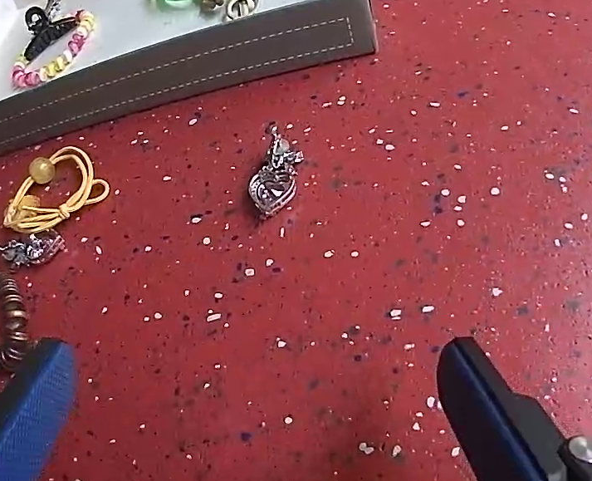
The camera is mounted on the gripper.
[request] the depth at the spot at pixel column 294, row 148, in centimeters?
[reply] It's roughly 21.0 cm from the lens.
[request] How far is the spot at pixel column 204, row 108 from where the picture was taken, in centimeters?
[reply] Looks like 23.8 cm.
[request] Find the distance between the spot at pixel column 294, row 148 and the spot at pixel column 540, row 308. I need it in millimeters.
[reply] That's roughly 116 mm.
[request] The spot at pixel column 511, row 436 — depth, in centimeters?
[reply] 8.1 cm.
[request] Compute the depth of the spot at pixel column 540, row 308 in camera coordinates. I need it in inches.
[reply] That's 5.9 in.
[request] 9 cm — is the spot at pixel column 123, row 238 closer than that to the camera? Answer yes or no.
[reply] No.
